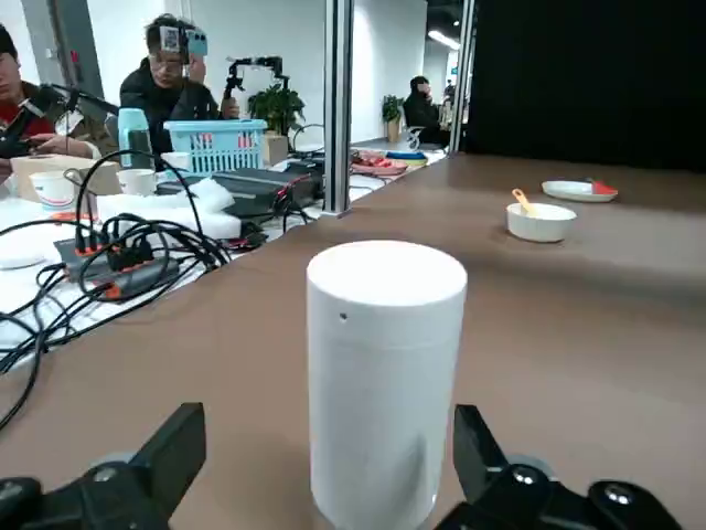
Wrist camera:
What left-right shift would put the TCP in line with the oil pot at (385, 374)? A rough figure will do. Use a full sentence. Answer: Compared with the fingertips, the oil pot at (385, 374) sits off to the side by 2 cm right.
